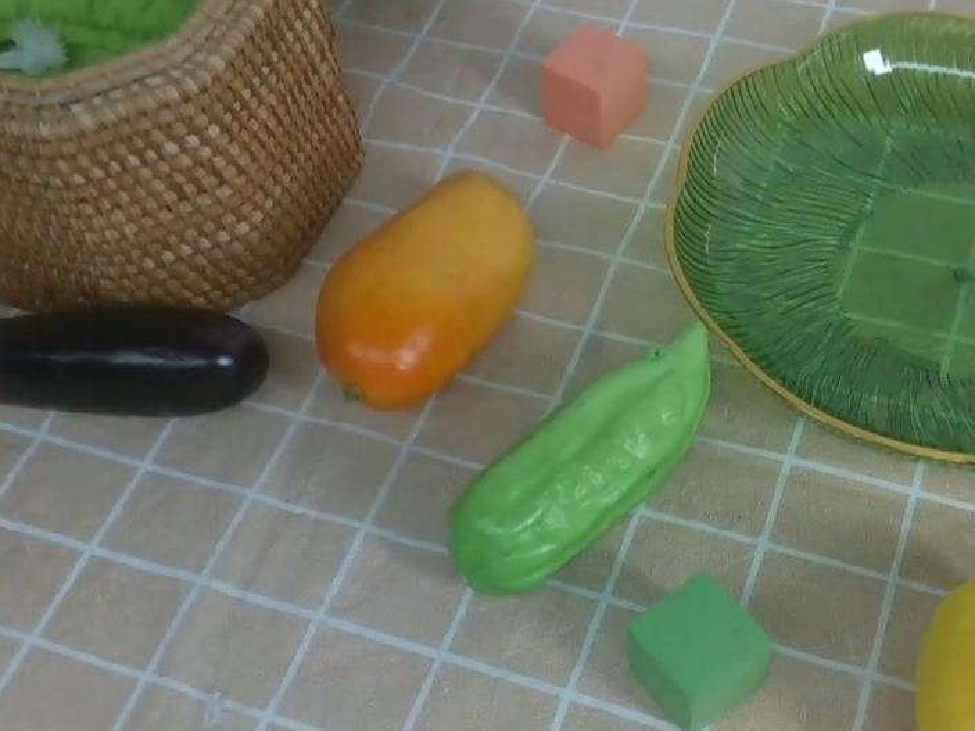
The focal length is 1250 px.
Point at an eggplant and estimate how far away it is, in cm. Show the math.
Position in the image: (118, 359)
Endpoints: (84, 310), (84, 414)
Size in the image = 414 - 310 = 104 px
Physical size ≈ 4.0 cm
Distance = focal length * physical size / size in the image = 1250 * 4.0 / 104 = 48.1 cm
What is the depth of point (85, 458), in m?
0.50
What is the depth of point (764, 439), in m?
0.49
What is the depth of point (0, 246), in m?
0.51
